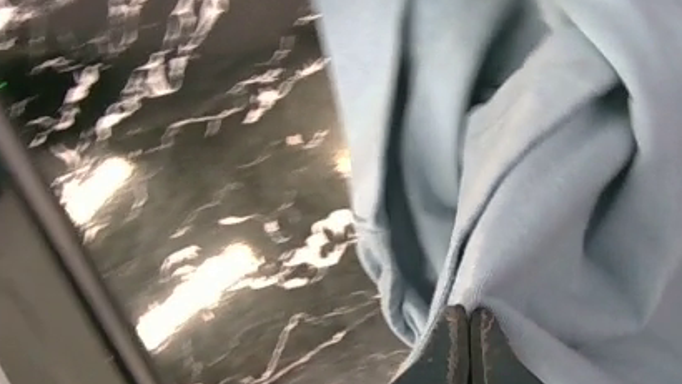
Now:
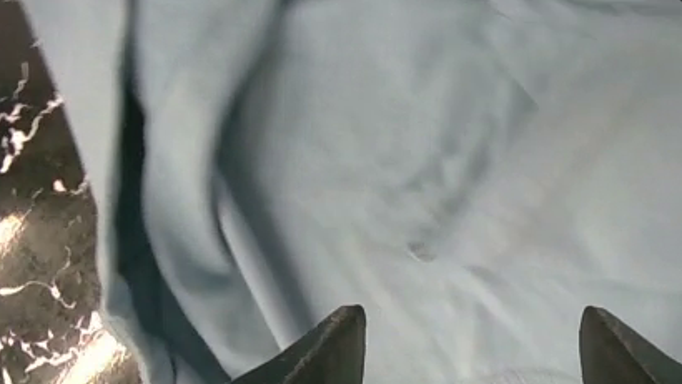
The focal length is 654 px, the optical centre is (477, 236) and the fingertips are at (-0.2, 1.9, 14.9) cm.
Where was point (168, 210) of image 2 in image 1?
[424, 145]
